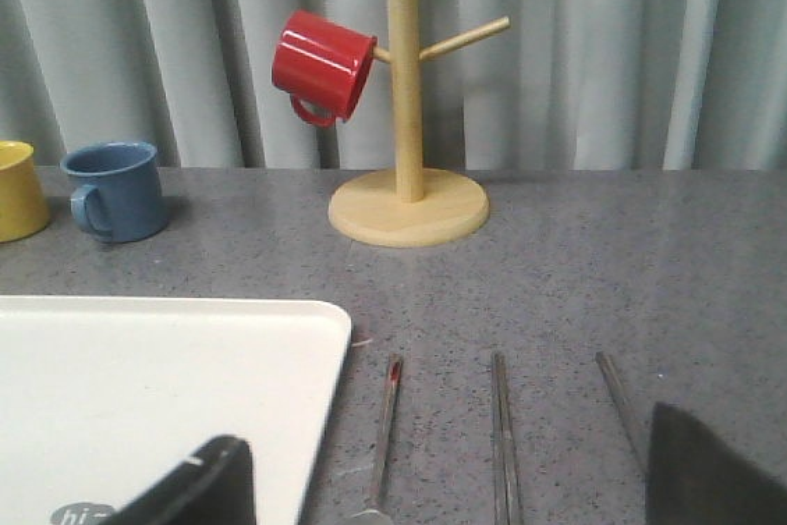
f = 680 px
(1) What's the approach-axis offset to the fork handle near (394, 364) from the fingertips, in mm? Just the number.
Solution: 304
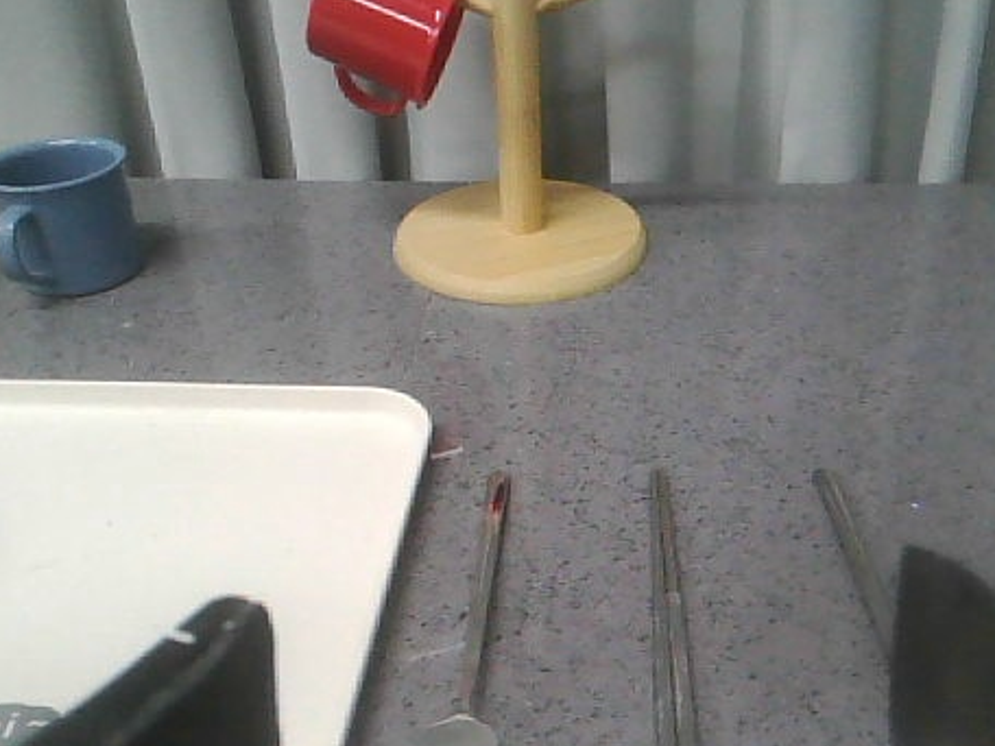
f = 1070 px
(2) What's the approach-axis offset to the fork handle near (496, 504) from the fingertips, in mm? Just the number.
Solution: 291
